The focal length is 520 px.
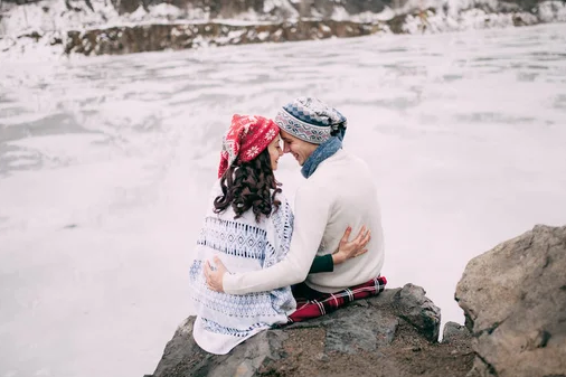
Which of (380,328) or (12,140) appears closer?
(380,328)

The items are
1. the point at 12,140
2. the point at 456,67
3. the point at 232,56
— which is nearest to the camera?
the point at 12,140

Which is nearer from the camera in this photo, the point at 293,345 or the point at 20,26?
the point at 293,345

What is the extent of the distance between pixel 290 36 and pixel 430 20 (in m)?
7.70

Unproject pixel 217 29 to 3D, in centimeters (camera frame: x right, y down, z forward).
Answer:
(-307, -744, 2411)

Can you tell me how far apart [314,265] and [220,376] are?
0.62 metres

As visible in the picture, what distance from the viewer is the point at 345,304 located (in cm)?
258

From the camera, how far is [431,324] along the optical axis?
247 cm

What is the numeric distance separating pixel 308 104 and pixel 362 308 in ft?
3.42

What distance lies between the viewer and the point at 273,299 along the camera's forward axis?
241 centimetres

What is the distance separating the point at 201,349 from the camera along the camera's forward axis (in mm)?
2613

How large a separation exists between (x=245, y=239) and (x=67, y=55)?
2197 centimetres

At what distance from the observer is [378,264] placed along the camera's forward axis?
8.43ft

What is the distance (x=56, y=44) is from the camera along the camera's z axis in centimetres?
2167

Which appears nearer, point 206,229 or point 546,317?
point 546,317

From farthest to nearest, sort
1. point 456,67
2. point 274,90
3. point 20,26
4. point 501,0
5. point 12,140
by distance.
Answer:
point 501,0 > point 20,26 > point 456,67 > point 274,90 > point 12,140

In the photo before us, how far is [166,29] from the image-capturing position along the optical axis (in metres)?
23.6

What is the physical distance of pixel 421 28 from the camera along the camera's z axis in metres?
26.2

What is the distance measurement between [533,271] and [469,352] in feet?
1.56

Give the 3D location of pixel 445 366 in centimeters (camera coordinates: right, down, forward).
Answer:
(67, 73, 213)

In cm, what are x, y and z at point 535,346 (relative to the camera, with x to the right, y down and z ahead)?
(86, 54, 176)

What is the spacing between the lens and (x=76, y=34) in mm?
22273

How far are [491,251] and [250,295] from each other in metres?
1.10
